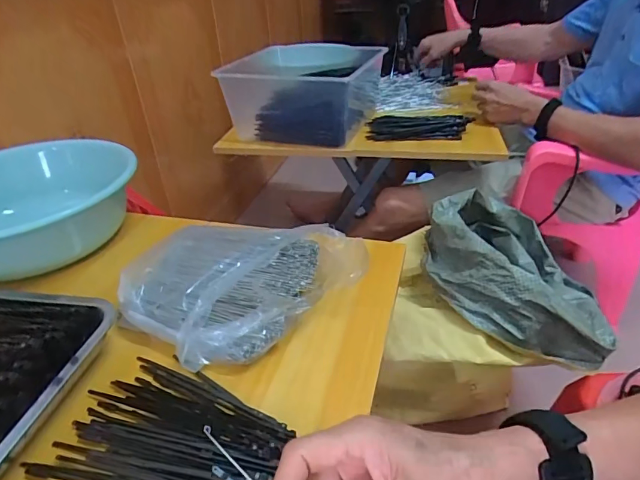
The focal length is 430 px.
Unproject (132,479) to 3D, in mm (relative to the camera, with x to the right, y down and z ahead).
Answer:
(-139, 178, 321)

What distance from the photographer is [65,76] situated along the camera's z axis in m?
0.906

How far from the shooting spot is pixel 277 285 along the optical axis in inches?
18.64

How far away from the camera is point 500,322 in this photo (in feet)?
1.951

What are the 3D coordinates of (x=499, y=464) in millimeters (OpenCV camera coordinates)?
(99, 124, 238)

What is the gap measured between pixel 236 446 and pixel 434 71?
106.4cm

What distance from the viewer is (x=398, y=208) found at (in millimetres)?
918

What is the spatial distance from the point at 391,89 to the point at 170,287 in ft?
2.455

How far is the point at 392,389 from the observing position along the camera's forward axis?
0.711 meters

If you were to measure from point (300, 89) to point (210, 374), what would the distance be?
1.721ft

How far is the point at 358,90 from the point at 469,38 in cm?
41.5

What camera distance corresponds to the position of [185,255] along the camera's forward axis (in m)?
0.508

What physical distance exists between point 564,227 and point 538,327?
17.01 inches

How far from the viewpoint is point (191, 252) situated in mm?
512

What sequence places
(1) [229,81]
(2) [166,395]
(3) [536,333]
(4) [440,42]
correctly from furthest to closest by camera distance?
(4) [440,42], (1) [229,81], (3) [536,333], (2) [166,395]

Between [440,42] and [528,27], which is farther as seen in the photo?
[440,42]

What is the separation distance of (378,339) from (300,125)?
508 mm

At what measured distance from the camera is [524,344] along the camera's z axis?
592mm

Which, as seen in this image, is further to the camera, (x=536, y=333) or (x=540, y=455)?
(x=536, y=333)

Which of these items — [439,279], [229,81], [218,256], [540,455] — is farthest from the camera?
[229,81]

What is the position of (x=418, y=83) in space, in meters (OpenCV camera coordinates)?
(0.242, -0.384, 1.057)

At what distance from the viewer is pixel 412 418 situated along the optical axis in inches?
32.11

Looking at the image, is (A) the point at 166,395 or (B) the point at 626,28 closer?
(A) the point at 166,395
